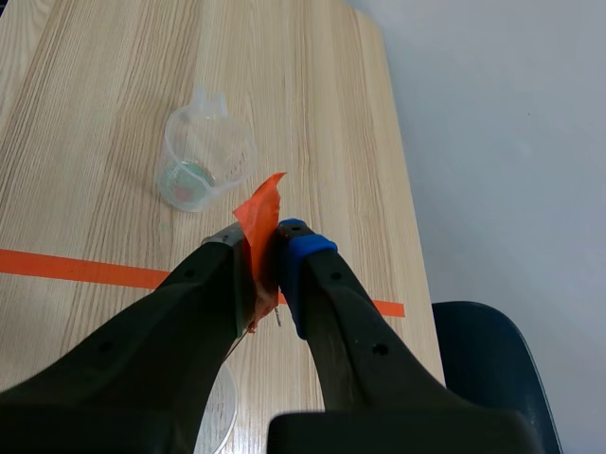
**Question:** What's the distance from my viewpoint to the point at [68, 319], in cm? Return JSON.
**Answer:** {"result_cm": 31.6}

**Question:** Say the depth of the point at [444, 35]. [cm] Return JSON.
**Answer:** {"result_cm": 78.8}

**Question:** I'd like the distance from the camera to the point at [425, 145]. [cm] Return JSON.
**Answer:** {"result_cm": 97.4}

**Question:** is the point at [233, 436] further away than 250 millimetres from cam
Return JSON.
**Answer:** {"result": true}

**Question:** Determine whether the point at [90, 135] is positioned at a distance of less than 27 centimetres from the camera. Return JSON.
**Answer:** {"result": false}

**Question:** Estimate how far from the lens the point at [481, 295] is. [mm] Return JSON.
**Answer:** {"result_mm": 1233}

